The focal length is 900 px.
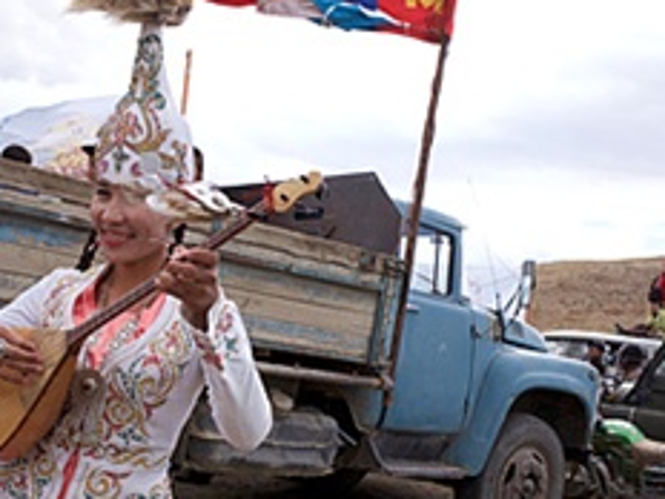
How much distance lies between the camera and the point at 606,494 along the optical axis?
27.6ft

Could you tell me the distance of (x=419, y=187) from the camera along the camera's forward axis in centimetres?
585

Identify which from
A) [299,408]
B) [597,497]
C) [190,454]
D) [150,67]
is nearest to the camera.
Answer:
[150,67]

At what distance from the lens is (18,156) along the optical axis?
17.1 ft

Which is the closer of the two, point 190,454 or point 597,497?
point 190,454

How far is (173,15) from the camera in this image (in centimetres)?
214

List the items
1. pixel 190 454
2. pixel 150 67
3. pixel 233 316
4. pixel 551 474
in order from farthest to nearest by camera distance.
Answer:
pixel 551 474 > pixel 190 454 > pixel 150 67 > pixel 233 316

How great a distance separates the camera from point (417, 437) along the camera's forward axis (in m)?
6.50

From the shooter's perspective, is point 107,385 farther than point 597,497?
No

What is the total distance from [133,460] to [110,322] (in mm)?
303

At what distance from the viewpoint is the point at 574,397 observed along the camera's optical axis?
7.50 metres

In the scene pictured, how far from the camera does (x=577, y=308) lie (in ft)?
109

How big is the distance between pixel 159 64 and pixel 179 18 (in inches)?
4.9

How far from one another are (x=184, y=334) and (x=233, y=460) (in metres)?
3.28

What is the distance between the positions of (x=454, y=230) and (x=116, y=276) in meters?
5.07

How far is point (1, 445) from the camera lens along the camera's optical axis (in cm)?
177

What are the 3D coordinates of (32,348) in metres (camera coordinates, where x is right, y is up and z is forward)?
(-0.62, -0.20, 1.80)

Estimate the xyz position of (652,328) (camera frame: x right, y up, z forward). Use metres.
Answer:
(5.63, -1.49, 17.38)

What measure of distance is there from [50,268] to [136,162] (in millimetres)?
2374

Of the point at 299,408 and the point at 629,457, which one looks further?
the point at 629,457

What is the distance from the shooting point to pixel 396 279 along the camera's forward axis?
20.0ft

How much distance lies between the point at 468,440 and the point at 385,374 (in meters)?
1.15

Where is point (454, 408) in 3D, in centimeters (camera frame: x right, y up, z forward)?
(85, -115, 662)
